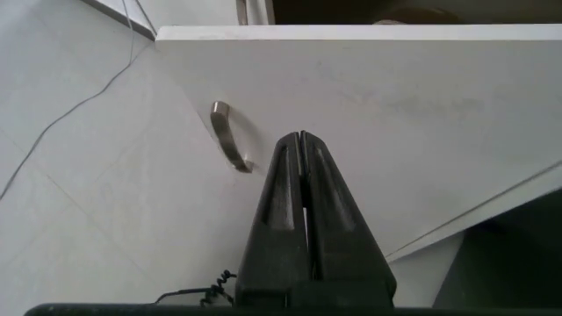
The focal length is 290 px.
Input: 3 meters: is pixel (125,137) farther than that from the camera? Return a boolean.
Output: False
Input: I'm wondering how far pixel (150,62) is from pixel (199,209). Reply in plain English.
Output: Around 0.778 meters, point to point.
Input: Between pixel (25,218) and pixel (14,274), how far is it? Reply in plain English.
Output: That's roughly 0.205 meters.
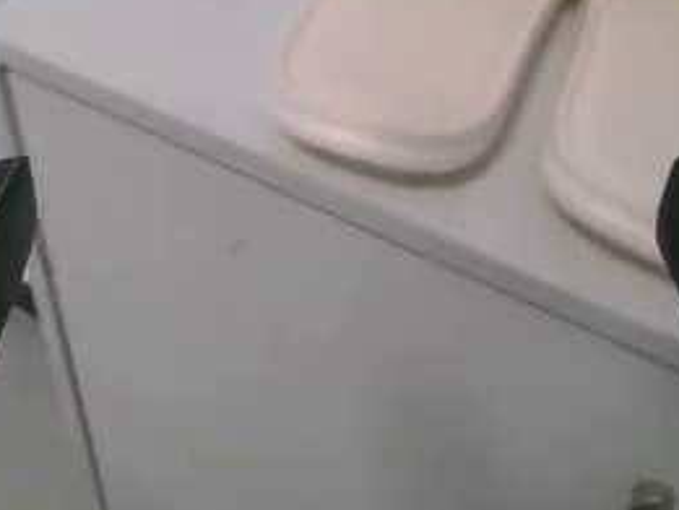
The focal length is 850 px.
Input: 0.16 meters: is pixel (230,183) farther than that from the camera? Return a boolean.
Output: True
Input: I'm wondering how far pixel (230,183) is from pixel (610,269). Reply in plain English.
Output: Around 0.130 meters, point to point.
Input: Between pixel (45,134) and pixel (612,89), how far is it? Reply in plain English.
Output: That's roughly 0.213 meters.
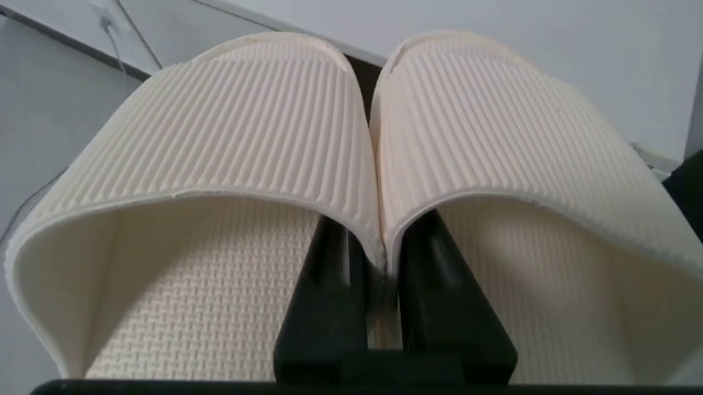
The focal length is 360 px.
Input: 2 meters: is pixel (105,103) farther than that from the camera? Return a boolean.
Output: False
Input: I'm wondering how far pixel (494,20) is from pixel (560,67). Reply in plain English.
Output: Around 0.078 meters, point to point.
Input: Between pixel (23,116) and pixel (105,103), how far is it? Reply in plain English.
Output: That's roughly 0.340 meters.
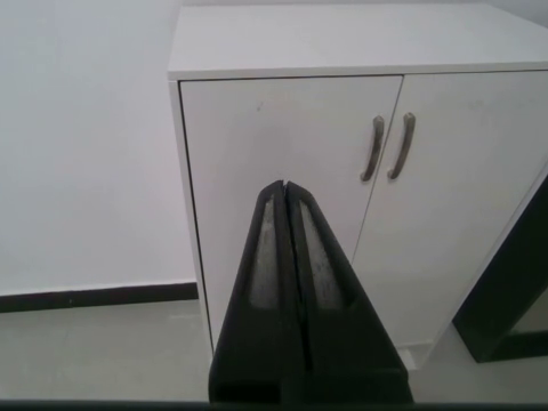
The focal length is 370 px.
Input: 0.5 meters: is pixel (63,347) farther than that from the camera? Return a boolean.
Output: True
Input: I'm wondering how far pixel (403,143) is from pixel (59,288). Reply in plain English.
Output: Around 1.031 meters, point to point.
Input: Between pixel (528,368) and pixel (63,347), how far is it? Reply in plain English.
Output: That's roughly 1.361 meters.
